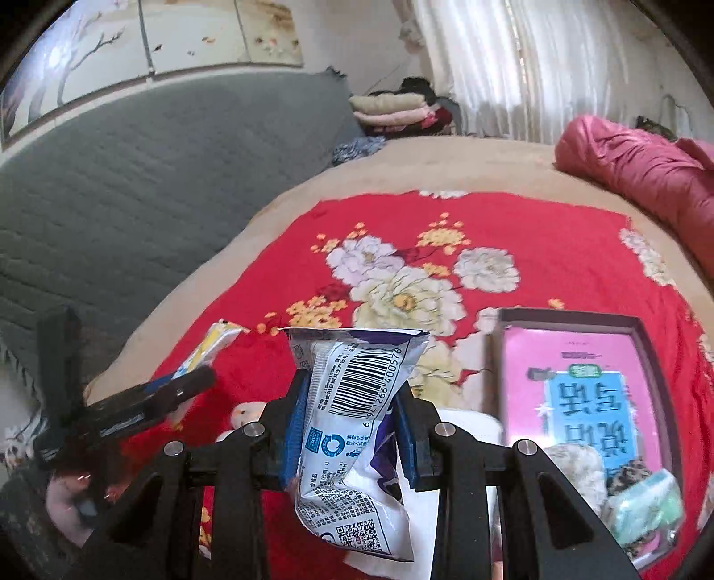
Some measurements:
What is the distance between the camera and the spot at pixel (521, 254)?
Looks like 0.404 metres.
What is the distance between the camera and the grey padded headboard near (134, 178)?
Looks like 0.465 metres.
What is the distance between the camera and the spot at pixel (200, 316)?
Looks like 0.438 metres.
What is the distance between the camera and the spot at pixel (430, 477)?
Looks like 0.064 metres.
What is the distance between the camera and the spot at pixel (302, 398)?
Looks like 0.099 metres.
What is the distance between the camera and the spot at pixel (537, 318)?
Looks like 0.271 metres.
